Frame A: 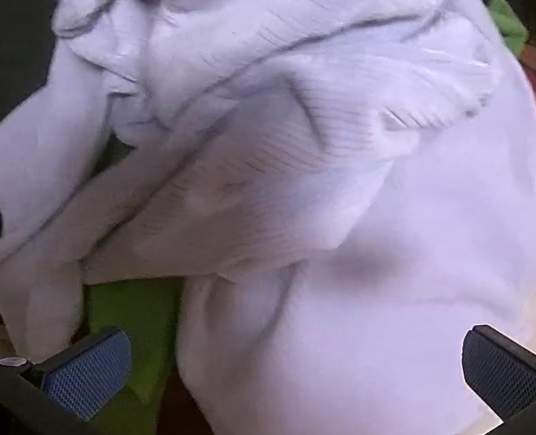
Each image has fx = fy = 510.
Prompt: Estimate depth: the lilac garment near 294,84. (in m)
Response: 0.218 m

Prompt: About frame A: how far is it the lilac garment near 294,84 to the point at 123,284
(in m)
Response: 0.167 m

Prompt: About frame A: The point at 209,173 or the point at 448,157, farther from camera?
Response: the point at 448,157

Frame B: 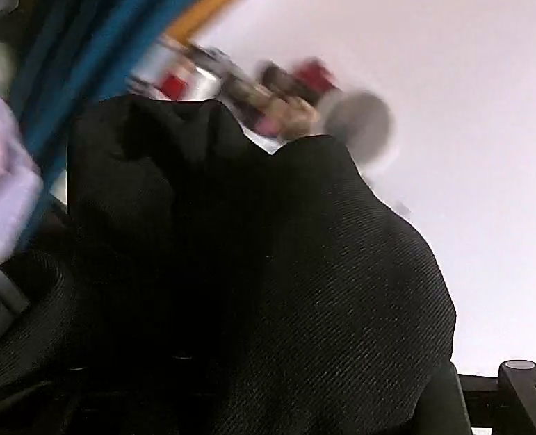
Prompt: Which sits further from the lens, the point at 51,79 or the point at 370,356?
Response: the point at 51,79

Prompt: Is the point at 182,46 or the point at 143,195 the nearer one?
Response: the point at 143,195

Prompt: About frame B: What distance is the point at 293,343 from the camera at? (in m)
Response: 0.081 m

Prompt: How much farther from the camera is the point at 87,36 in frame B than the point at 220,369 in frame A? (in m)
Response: 0.374 m

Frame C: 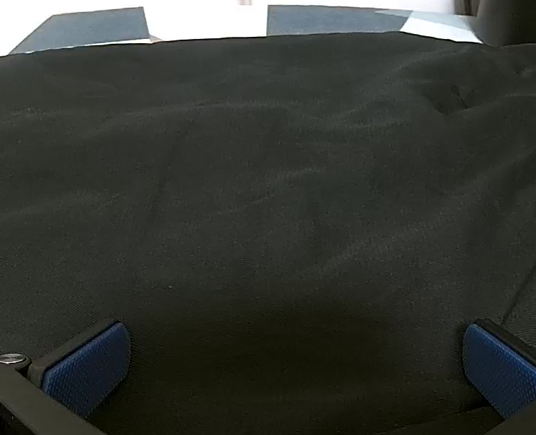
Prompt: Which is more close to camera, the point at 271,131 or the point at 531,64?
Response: the point at 271,131

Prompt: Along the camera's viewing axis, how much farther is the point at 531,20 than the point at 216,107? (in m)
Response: 0.058 m

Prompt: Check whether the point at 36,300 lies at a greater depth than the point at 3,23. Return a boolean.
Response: false

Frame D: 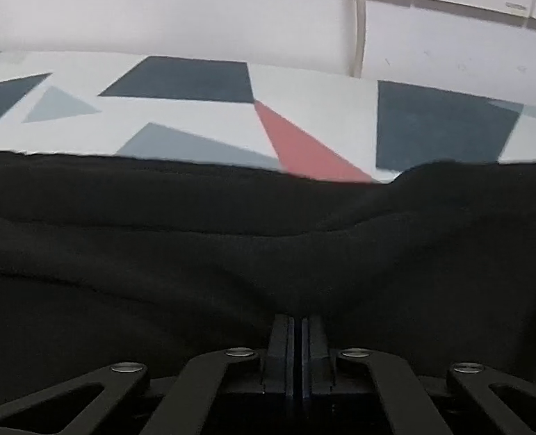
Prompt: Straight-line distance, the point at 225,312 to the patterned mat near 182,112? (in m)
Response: 0.204 m

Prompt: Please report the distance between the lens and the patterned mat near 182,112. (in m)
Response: 0.319 m

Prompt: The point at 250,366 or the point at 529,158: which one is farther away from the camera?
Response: the point at 529,158

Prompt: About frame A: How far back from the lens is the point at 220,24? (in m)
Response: 0.221 m

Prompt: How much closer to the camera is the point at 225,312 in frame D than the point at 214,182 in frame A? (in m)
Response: 0.093 m

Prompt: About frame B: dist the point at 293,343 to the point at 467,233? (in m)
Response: 1.180 m

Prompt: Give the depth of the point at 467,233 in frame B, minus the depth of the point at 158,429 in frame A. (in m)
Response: 0.824 m

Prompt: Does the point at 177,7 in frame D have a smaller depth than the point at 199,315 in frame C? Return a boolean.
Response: false

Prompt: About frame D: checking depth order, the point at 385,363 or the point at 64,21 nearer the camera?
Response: the point at 385,363

